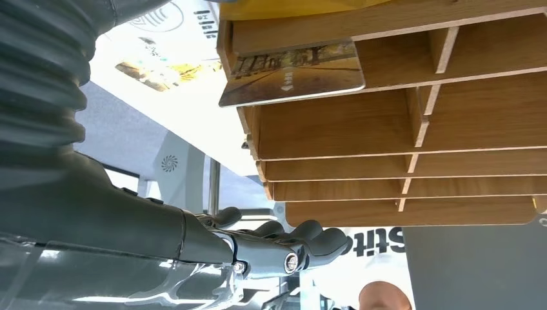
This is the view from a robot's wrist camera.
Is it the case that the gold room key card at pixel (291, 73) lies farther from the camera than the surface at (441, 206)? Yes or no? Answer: no
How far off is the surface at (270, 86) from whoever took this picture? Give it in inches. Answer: 4.1 in
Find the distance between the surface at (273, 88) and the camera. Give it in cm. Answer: 10.2 cm
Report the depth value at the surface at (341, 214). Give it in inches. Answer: 9.1 in
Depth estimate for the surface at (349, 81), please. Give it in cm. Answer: 9.5 cm
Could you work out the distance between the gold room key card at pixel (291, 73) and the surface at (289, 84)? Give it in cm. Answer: 0.9 cm
